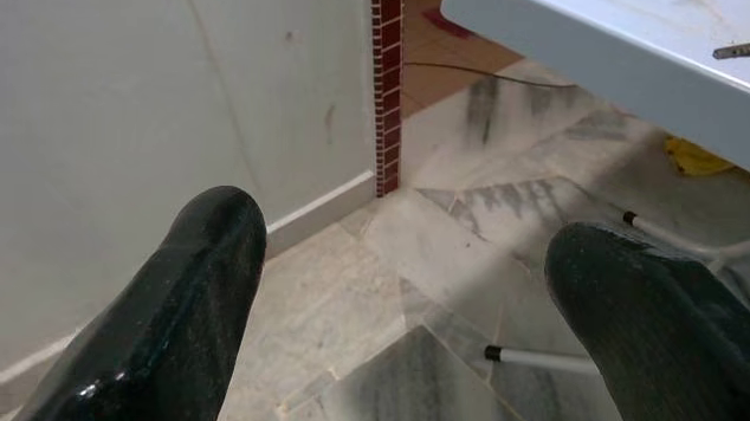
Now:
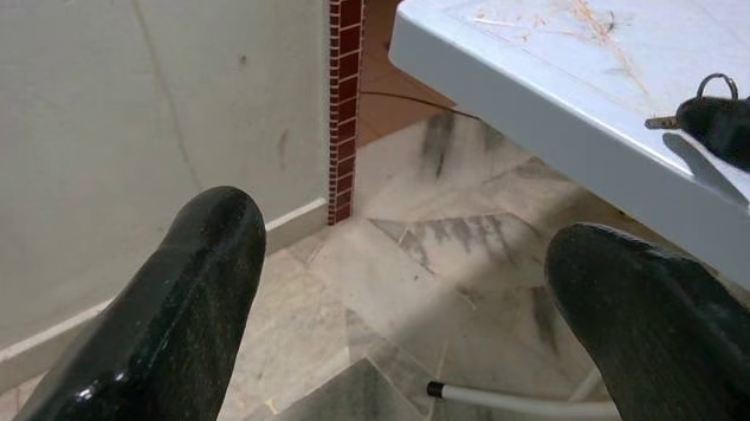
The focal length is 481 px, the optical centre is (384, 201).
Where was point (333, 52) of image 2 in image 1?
[375, 21]
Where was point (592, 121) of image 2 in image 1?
[663, 53]
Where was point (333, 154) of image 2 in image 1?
[379, 125]
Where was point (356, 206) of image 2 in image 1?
[404, 177]
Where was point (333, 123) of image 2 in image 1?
[377, 94]
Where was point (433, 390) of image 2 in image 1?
[491, 354]
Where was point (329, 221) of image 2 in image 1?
[378, 193]
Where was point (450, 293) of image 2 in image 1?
[503, 259]
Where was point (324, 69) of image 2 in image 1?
[367, 39]
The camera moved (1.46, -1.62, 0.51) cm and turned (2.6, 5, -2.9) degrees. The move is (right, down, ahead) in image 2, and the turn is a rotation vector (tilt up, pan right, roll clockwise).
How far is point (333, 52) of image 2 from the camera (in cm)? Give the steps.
Same point in image 1: (375, 21)
Lens distortion: small
Without the rotation = (375, 21) rotated by (-2.6, -5, 2.9) degrees = (342, 43)
Parallax in x = 342 - 333 = 9 px, too small to triangulate
Depth by eye: about 83.6 cm
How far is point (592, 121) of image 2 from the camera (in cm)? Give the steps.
Same point in image 1: (663, 53)
Lens distortion: small
Without the rotation = (663, 53) rotated by (-2.6, -5, 2.9) degrees = (613, 95)
Parallax in y = 95 - 121 = -26 px
Pixels from centre = 95 - 201 = -106 px
Depth = (focal length * move down - pixels from centre * move ahead) / parallax = (481 * (-1.62) - (-106) * 0.51) / (-26) = (-779.22 - (-54.06)) / (-26) = -725.16 / (-26) = 27.9 cm
